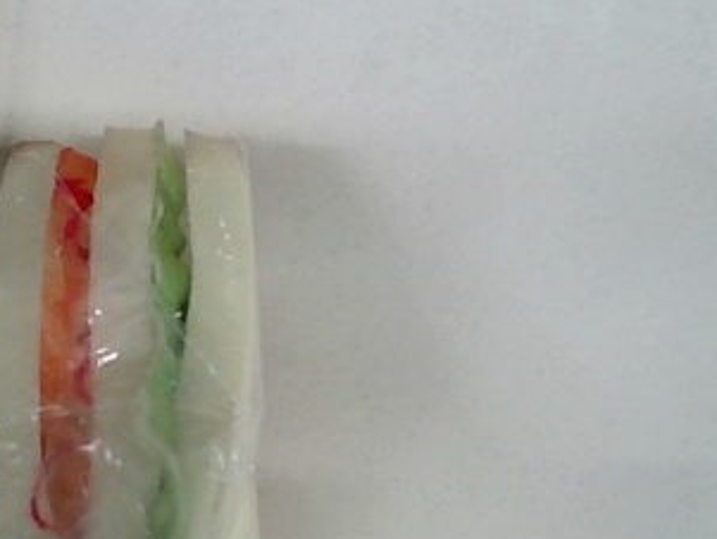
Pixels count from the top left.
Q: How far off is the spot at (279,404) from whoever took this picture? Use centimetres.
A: 23.1 centimetres
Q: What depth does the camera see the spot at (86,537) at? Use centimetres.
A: 12.3 centimetres
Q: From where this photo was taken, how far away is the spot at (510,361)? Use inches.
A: 9.3 inches
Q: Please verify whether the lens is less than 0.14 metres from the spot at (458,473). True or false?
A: False
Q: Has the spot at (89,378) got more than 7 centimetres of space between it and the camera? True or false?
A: True
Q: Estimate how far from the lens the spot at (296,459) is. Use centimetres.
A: 23.4 centimetres
